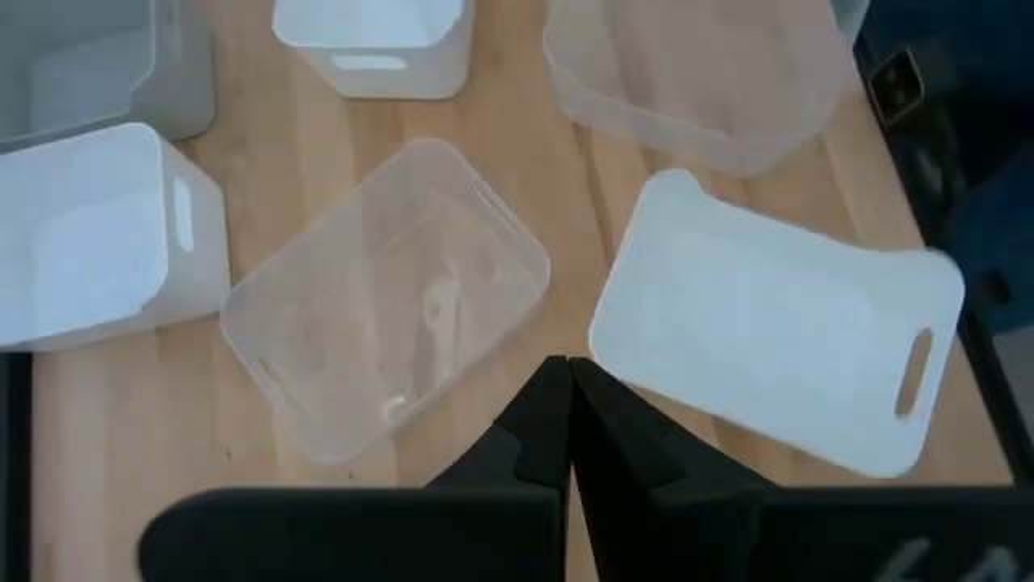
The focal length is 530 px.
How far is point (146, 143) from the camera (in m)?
0.395
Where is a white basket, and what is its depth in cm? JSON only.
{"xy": [385, 47], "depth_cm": 37.7}
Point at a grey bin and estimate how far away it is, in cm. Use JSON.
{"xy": [105, 59], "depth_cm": 48.8}
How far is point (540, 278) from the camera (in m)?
0.414
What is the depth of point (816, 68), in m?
0.425
